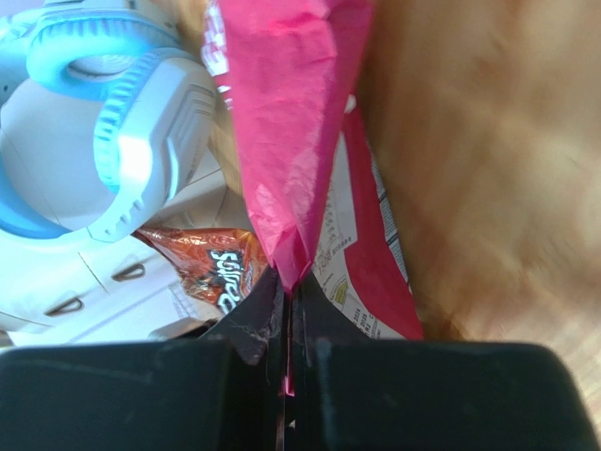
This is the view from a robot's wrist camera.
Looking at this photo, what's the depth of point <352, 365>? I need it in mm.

About 33 millimetres.

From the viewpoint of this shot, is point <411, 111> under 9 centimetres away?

No.

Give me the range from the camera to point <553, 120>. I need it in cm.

About 13.6 centimetres.

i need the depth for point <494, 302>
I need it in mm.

About 199 millimetres.

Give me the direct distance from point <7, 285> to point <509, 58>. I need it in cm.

About 38.1 centimetres.

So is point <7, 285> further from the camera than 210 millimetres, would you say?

Yes.

